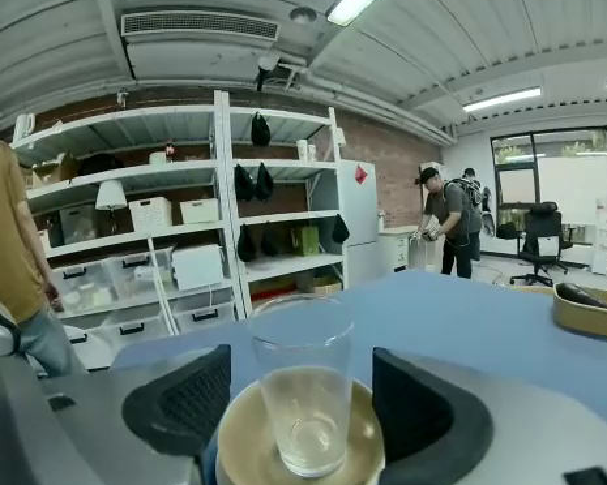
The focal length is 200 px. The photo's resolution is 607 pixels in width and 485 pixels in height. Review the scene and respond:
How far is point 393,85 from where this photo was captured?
2.412 m

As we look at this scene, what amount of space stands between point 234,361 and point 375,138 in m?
3.448

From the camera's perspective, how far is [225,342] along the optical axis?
31.1 centimetres

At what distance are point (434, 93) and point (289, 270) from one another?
3390mm

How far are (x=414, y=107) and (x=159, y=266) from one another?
13.051ft

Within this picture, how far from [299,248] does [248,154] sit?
1.135 metres

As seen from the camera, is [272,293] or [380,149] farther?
[380,149]

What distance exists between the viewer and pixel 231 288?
4.487ft

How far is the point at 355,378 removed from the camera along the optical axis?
215mm

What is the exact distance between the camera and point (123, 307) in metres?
0.946

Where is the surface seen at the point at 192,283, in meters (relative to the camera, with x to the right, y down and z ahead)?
(-0.713, 0.260, 1.147)

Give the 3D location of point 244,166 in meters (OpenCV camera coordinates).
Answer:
(-0.419, -0.554, 1.344)

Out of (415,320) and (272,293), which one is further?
(272,293)

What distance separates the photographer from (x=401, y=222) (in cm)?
327.9

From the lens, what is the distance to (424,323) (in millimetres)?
310

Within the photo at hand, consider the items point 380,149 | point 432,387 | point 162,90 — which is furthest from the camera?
point 380,149

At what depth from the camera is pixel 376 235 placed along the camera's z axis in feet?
6.828
